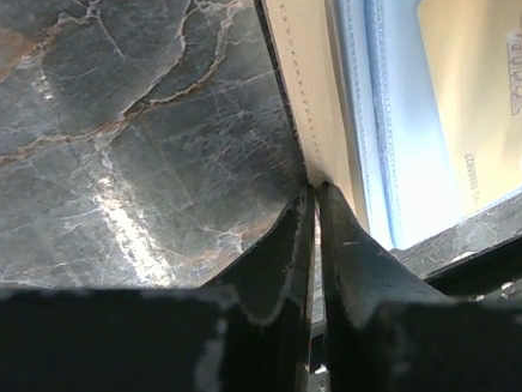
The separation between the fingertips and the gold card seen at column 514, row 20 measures 71 millimetres.
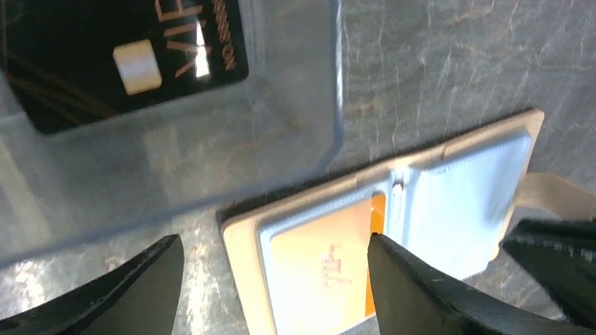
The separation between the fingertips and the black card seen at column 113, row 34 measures 84 millimetres.
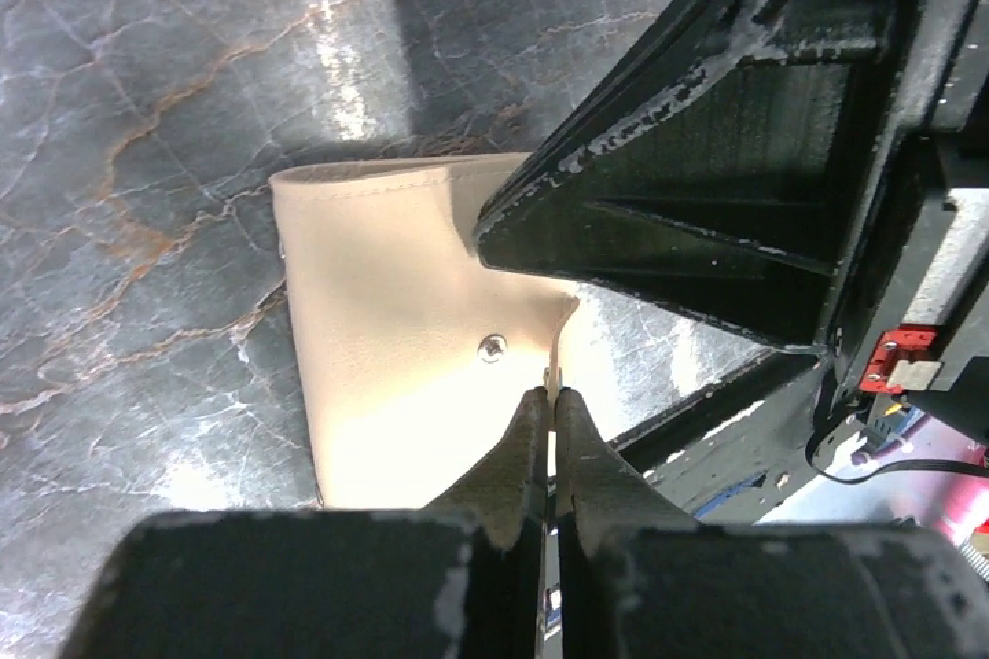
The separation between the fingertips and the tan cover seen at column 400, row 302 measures 46 millimetres.
